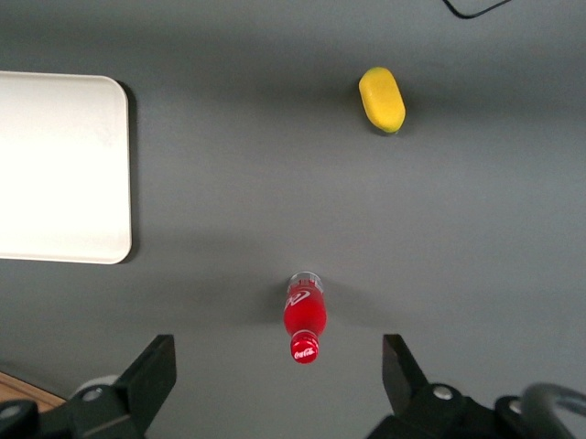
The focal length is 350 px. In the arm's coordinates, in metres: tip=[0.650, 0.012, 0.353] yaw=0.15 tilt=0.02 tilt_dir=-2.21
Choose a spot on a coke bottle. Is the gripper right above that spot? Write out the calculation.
Coke bottle: at (304, 316)
Where the gripper would land: (295, 221)
Error right in the image: about 0.011 m
Error up in the image: about -0.088 m
Image right, in the arm's axes = (cos(yaw), sin(yaw)) = (cos(0.15), sin(0.15)) = (0.989, 0.149)
Image up, in the arm's axes = (-sin(yaw), cos(yaw)) = (-0.149, 0.989)
Move = error right * image right + error up * image up = 0.011 * (0.989, 0.149) + (-0.088) * (-0.149, 0.989) = (0.024, -0.085) m
Goal = tip + move = (0.650, 0.012) + (0.024, -0.085) = (0.674, -0.073) m
Length of the move = sqrt(0.024^2 + (-0.085)^2) = 0.088 m
Lined up (within 0.02 m)? 0.088 >= 0.02, so no
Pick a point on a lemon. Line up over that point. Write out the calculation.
Lemon: at (382, 100)
Where the gripper would land: (295, 221)
Error right in the image: about 0.114 m
Error up in the image: about 0.159 m
Image right, in the arm's axes = (cos(yaw), sin(yaw)) = (cos(0.15), sin(0.15)) = (0.989, 0.149)
Image up, in the arm's axes = (-sin(yaw), cos(yaw)) = (-0.149, 0.989)
Move = error right * image right + error up * image up = 0.114 * (0.989, 0.149) + 0.159 * (-0.149, 0.989) = (0.089, 0.174) m
Goal = tip + move = (0.650, 0.012) + (0.089, 0.174) = (0.739, 0.186) m
Length of the move = sqrt(0.089^2 + 0.174^2) = 0.195 m
Already lined up (within 0.02 m)? 0.195 >= 0.02, so no
